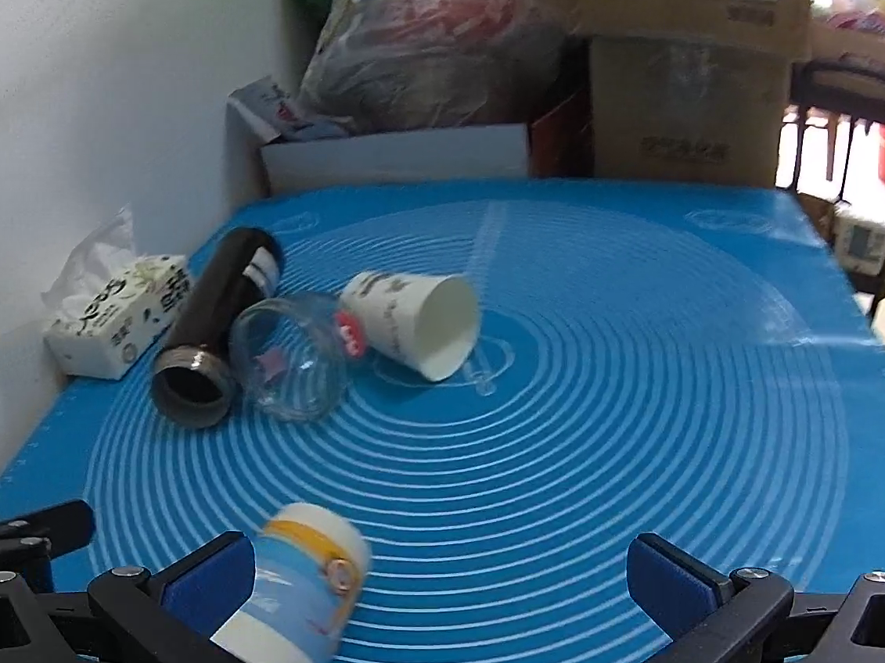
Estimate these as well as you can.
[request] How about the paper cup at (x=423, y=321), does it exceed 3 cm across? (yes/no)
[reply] yes
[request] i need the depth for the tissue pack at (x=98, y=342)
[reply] 42.2 cm
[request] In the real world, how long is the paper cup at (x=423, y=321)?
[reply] 9.5 cm
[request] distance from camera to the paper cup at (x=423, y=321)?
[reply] 36.1 cm
